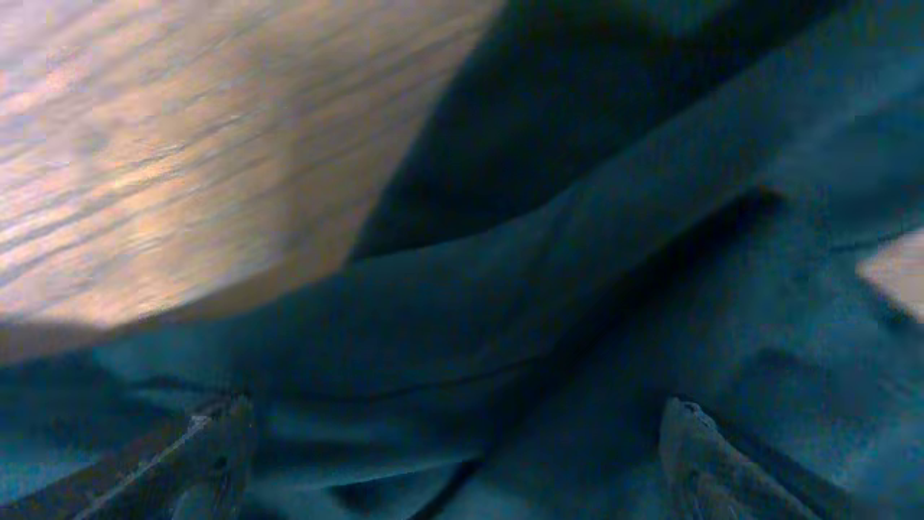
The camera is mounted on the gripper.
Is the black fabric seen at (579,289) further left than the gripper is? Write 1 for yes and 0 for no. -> 0
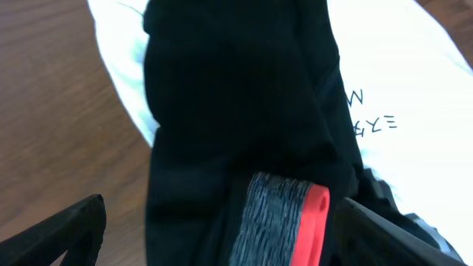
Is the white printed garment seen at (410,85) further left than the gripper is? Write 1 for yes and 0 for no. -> 0
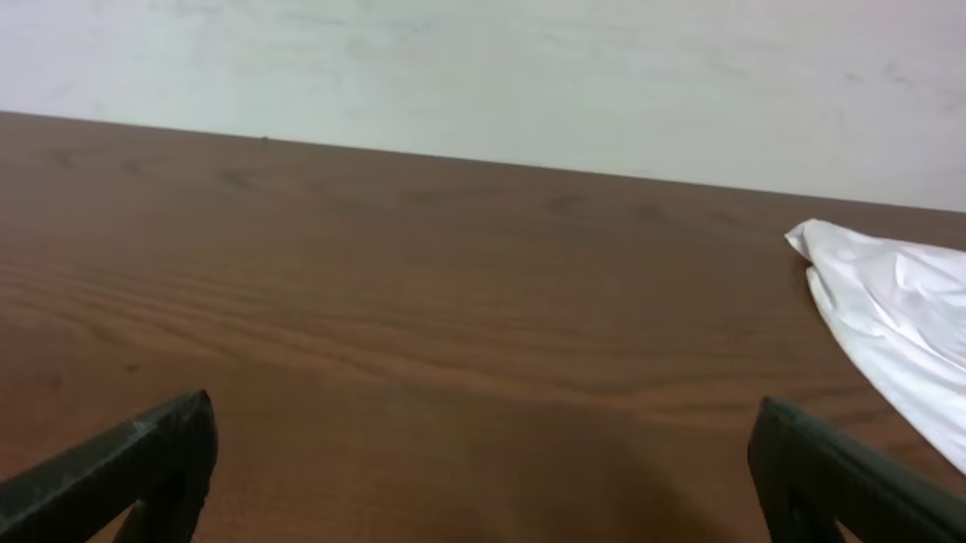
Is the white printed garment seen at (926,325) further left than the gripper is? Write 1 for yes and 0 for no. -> 0
